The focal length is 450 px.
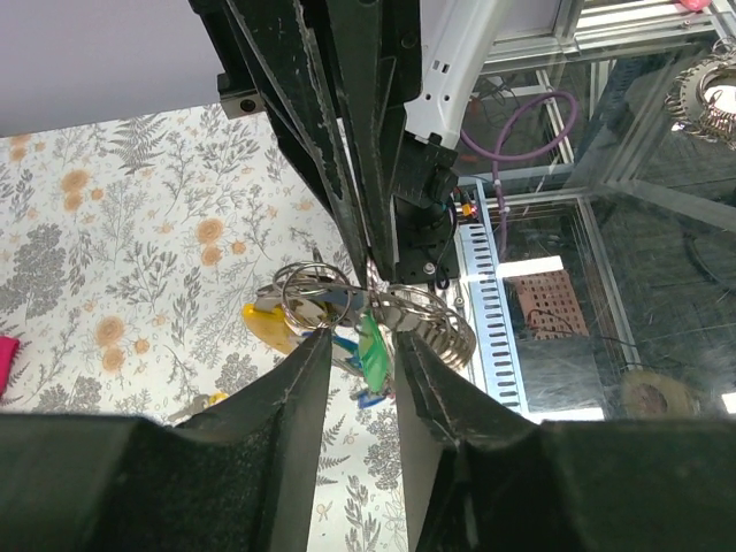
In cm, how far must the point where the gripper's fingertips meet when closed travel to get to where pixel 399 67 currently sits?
9.9

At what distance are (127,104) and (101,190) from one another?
196mm

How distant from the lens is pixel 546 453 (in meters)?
0.032

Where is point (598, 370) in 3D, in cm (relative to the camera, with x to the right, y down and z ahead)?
(24.5, 9.6, 47.8)

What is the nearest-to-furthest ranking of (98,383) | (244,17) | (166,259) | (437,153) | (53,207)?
(244,17) < (437,153) < (98,383) < (166,259) < (53,207)

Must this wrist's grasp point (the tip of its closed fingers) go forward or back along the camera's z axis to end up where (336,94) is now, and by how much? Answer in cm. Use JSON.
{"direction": "back", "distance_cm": 2.6}

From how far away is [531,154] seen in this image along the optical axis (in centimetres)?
60.3

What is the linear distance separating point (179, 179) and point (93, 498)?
2.315 ft

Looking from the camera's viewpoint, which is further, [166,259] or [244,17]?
[166,259]

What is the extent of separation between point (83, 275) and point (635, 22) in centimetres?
90.1

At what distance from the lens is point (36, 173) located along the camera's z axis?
70.8 cm

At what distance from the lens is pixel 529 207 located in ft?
1.883

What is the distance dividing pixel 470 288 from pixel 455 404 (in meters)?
0.461

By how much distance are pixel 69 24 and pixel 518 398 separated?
79.2 centimetres

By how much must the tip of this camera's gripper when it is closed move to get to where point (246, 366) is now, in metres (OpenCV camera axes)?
(-0.143, 0.081, 0.379)

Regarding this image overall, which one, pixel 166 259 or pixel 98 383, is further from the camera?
pixel 166 259

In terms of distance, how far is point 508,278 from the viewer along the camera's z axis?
21.03 inches

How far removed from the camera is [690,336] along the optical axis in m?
0.480

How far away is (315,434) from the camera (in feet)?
0.349

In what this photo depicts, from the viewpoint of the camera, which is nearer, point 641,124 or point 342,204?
point 342,204

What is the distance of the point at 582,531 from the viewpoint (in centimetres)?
2.9

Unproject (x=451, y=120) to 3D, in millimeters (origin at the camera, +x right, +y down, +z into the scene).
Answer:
(78, -157, 432)

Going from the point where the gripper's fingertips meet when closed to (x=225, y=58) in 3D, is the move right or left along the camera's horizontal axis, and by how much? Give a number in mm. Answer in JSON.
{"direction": "left", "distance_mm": 51}

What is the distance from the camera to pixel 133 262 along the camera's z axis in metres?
0.611

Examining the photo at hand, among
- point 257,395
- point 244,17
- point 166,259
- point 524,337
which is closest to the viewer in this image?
point 257,395

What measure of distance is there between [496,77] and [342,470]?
23.54 inches

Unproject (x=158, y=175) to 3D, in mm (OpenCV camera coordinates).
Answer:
(-321, -161, 671)
